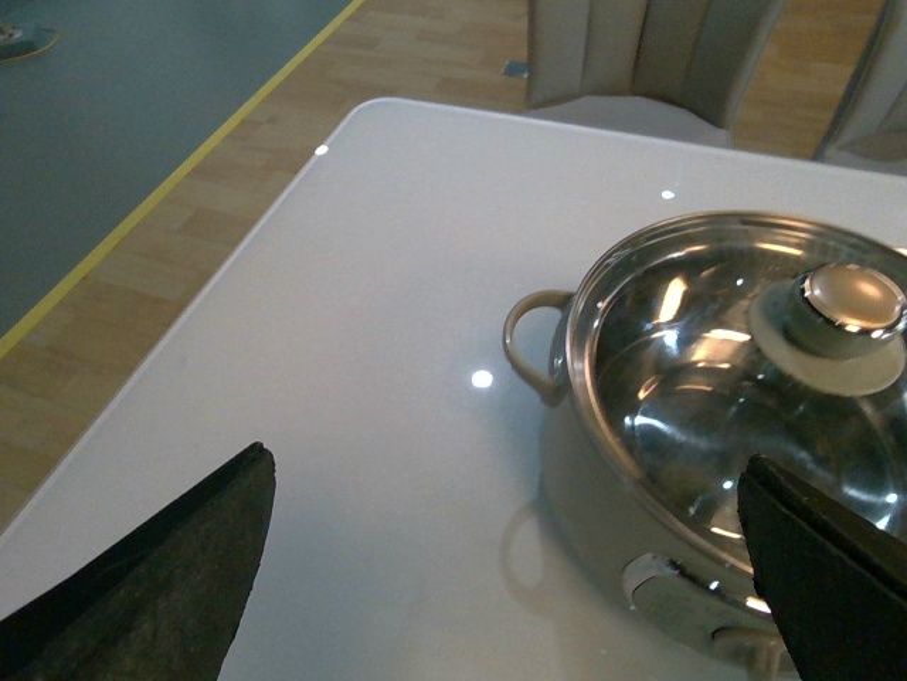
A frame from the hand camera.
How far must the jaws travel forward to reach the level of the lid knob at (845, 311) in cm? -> 14.0 cm
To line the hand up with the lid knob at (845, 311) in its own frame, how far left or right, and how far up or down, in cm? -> 16.1 cm right, 3.8 cm down
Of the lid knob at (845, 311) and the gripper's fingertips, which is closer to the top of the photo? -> the lid knob at (845, 311)
